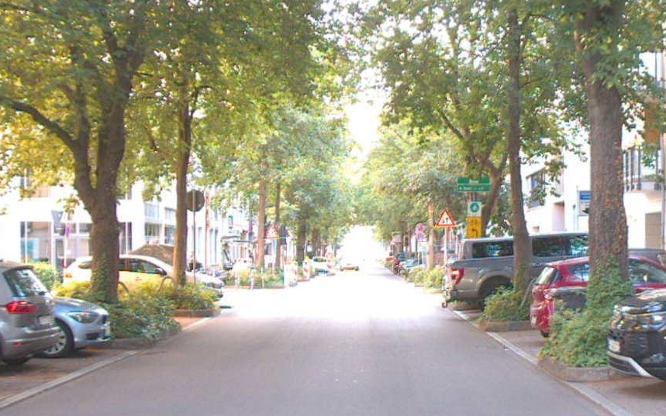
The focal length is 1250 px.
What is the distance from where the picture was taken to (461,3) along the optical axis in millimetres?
29868

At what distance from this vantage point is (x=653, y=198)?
3950cm

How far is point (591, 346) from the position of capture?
1587 cm

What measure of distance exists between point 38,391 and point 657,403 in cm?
750

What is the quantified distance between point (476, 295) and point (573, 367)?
15.7 m

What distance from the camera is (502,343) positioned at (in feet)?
74.1

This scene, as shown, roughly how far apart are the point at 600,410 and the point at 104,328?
10522 mm

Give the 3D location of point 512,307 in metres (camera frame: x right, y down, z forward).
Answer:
(3.87, 2.06, 26.73)

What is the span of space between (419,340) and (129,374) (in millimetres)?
7301

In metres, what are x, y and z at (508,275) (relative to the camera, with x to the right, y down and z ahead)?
(4.42, 1.63, 31.38)

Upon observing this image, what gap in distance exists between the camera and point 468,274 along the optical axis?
3141 centimetres

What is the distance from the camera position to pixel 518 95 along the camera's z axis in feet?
83.1

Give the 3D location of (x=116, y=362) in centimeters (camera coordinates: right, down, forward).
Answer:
(-344, 235, 2016)

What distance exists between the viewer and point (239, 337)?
25.0m

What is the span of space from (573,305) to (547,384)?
4.37 m

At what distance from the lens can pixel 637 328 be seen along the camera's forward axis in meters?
13.5

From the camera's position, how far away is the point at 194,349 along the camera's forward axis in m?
22.3
